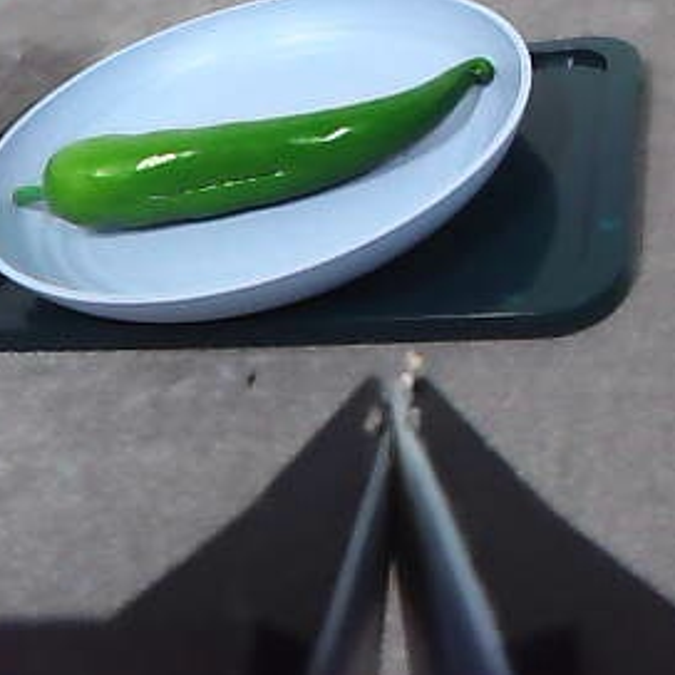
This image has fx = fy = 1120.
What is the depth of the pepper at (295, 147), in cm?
39.1
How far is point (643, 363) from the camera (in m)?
0.30
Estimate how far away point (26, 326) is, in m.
0.36
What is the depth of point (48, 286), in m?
0.33
